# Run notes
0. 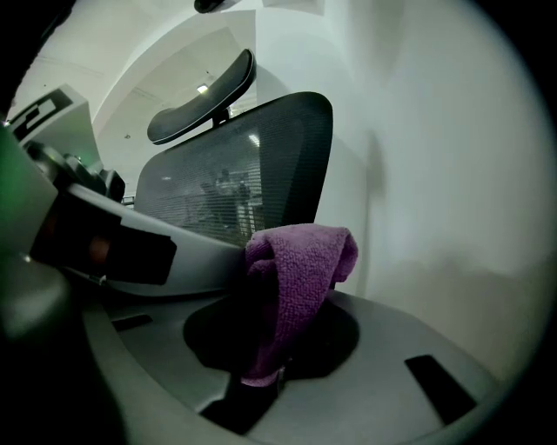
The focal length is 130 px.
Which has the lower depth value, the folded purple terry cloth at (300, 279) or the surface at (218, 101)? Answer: the folded purple terry cloth at (300, 279)
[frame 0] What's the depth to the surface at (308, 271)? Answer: 68mm
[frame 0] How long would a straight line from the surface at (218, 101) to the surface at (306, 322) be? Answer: 337mm
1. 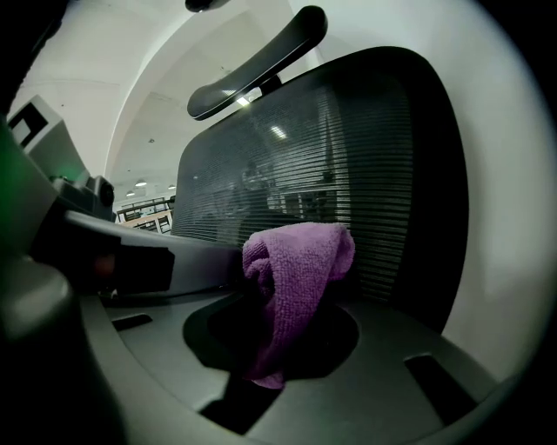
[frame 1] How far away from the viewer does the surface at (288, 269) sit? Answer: 63mm
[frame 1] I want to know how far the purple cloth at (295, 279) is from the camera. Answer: 62mm
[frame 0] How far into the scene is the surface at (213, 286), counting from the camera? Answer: 80mm
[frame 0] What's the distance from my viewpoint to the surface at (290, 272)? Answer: 66mm
